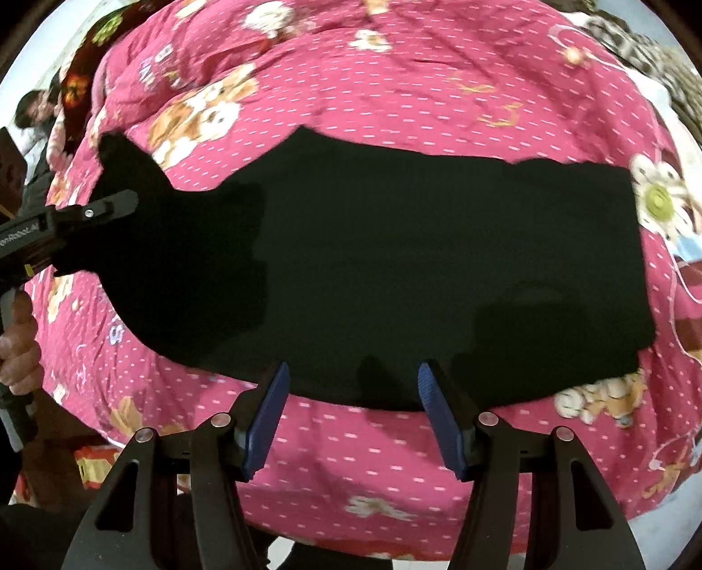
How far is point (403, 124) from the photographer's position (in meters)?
0.235

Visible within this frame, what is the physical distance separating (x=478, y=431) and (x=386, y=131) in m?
0.256

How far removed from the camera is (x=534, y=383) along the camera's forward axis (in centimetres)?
14.7

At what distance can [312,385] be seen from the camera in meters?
0.188

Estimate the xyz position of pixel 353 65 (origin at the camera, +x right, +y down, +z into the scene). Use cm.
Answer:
(0.3, -27.1, 25.9)

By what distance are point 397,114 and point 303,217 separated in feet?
0.479

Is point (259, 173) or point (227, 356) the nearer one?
point (227, 356)

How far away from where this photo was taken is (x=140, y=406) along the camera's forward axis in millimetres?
230

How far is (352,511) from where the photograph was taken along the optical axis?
0.609 ft

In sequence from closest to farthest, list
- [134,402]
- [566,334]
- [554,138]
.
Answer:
[566,334]
[554,138]
[134,402]

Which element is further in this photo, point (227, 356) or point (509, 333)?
point (227, 356)

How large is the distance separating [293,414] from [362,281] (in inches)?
4.54

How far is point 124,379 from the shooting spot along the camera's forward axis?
0.804ft

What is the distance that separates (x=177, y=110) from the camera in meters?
0.323

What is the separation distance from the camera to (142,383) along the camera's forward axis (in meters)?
0.236

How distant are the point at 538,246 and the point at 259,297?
0.730 ft

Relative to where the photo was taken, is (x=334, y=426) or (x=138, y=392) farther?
(x=138, y=392)

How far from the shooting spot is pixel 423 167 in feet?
0.681

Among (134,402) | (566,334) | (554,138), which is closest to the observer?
(566,334)

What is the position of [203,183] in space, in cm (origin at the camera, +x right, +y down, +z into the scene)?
(-17.7, -12.5, 28.3)

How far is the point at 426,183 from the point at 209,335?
0.739 feet

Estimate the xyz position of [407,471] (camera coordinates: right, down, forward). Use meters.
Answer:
(0.040, 0.130, 0.158)

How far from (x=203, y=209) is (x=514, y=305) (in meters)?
0.296
